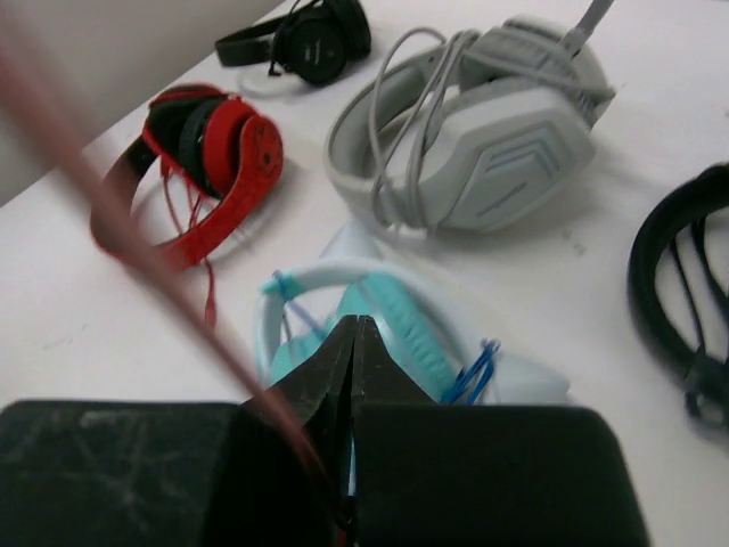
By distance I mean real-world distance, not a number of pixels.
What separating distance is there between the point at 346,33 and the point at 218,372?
36.2 cm

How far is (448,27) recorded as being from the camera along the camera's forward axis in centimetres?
49.9

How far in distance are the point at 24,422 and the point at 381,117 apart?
0.391m

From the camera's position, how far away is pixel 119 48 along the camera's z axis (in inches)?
22.97

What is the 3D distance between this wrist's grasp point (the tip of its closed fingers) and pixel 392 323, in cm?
7.7

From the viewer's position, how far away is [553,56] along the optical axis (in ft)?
0.923

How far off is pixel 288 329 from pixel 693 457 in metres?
0.226

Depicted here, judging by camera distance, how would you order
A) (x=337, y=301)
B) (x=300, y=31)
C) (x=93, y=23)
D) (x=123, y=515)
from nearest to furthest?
(x=123, y=515) < (x=337, y=301) < (x=300, y=31) < (x=93, y=23)

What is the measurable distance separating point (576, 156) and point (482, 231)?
7.9cm

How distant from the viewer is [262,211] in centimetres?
40.7

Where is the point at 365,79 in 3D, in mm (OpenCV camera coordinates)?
(-10, -207, 482)

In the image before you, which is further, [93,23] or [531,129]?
[93,23]

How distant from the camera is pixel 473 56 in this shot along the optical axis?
0.313 metres

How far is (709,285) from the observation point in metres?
0.266

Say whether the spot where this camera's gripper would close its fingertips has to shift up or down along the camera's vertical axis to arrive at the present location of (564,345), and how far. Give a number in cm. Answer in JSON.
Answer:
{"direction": "down", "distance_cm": 2.7}

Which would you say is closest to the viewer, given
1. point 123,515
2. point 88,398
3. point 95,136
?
point 123,515

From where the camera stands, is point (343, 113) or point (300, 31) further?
point (300, 31)

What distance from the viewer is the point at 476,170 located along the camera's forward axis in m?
0.271

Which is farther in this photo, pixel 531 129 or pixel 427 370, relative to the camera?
pixel 531 129

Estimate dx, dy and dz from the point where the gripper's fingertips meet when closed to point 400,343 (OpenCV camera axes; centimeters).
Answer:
(1.9, 1.7, 7.1)

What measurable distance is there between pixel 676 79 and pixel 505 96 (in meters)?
0.209

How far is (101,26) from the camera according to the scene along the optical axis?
1.839 feet

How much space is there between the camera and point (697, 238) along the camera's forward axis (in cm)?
28.3

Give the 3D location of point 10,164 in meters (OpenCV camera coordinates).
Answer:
(-0.461, -0.134, 0.560)

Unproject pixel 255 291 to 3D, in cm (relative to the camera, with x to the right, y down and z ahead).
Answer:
(-9.5, 1.7, 35.7)

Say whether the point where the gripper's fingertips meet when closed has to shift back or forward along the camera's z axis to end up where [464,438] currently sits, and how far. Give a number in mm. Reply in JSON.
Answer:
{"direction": "back", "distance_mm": 117}

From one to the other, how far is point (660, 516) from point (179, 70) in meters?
0.729
